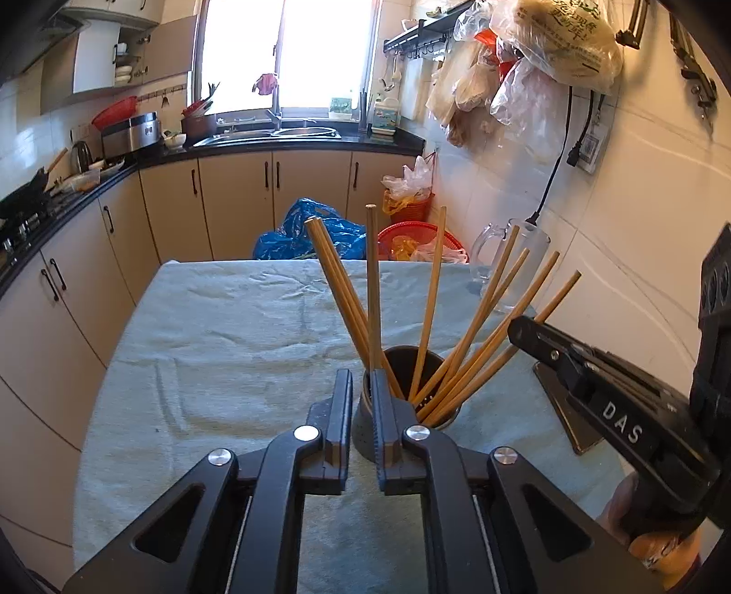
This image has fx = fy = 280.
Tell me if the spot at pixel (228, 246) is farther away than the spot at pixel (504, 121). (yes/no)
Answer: yes
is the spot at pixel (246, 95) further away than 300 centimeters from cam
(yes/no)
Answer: no
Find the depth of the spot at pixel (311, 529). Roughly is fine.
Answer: 18 centimeters
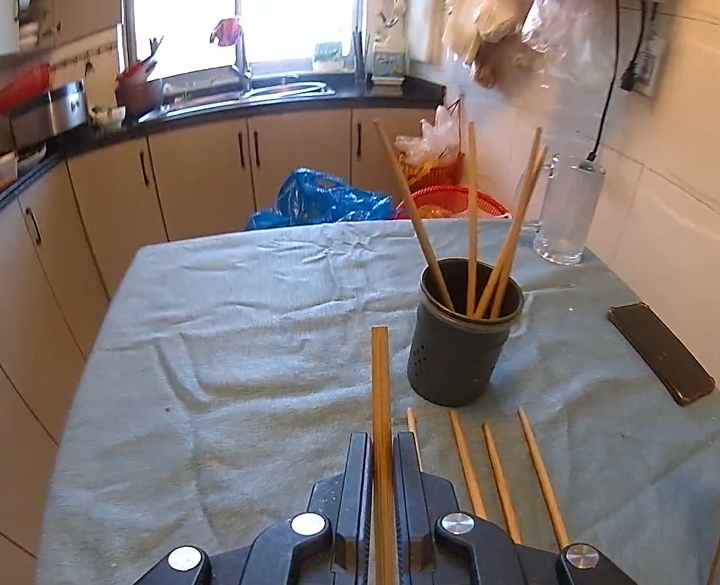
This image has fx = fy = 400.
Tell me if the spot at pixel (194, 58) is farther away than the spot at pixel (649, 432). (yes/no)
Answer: yes
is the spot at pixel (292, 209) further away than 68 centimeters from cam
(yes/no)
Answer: yes
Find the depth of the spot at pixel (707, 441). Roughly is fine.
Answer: 27 centimeters
